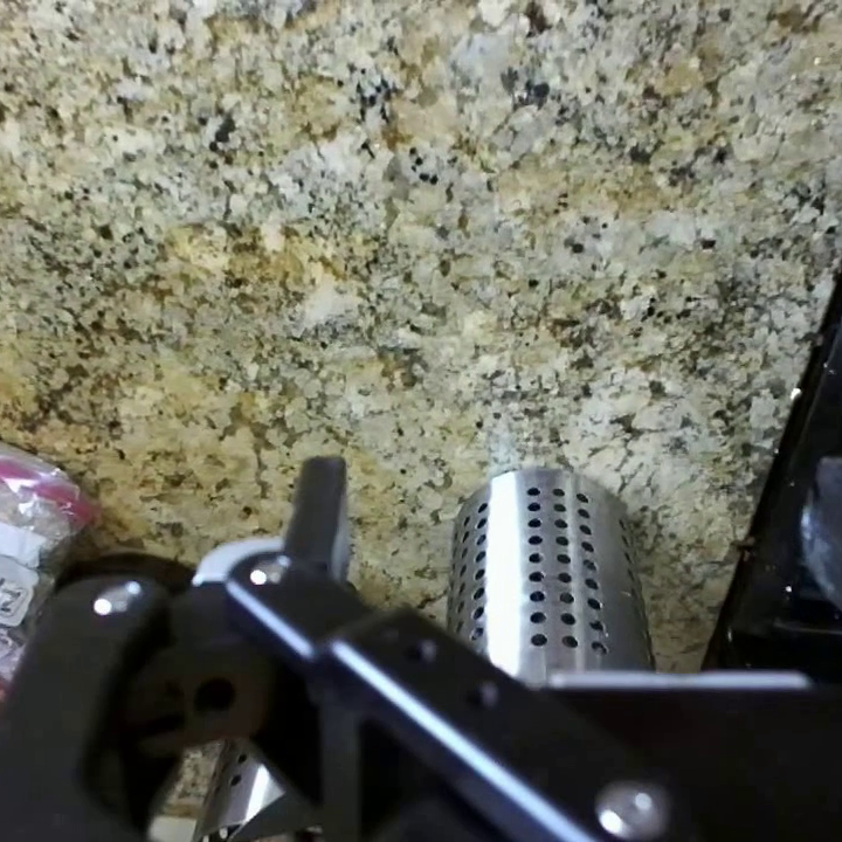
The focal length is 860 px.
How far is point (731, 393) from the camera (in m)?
0.512
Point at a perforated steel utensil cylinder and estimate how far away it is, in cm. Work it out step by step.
Location: (544, 586)
Edges: (449, 587), (634, 563)
Size in the image = √((634 - 449)² + (587 - 563)²) = 187 px
Physical size ≈ 10.9 cm
Distance from the camera = focal length × physical size / size in the image = 860 × 10.9 / 187 = 50.1 cm
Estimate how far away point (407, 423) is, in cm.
54.5
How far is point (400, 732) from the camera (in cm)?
8.4
